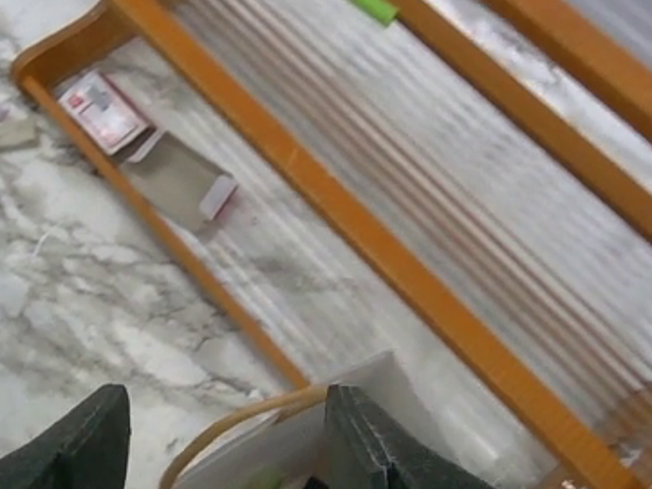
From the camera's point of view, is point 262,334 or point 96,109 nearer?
point 262,334

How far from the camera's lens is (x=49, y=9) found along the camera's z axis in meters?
0.60

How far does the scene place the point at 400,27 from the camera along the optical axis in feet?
1.40

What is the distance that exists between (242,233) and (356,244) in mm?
187

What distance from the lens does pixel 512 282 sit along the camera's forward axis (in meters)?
0.54

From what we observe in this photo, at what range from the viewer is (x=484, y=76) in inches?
16.39

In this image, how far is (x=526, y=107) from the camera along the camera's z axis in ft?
1.34

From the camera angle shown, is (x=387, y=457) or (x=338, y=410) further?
(x=338, y=410)

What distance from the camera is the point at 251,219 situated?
0.54 meters

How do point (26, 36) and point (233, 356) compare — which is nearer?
point (233, 356)

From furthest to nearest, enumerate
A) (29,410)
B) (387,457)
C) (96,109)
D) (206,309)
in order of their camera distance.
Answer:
1. (96,109)
2. (206,309)
3. (29,410)
4. (387,457)

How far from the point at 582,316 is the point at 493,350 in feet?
0.73

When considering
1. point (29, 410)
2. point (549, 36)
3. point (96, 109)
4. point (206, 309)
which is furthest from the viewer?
point (96, 109)

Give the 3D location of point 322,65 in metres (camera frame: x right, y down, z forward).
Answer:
(-0.005, -0.148, 0.613)

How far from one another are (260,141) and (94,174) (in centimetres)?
21.2

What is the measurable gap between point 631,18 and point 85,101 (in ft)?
1.30

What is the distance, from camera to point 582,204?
589 mm

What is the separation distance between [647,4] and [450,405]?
29.5cm

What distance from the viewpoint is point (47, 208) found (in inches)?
20.42

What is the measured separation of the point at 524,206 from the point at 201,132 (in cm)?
26.1

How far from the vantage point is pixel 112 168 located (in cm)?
51.3

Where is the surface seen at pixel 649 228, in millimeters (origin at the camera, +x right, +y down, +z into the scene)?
(167, -8, 387)

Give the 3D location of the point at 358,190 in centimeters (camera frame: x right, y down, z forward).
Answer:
(2.4, -4.1, 56.1)
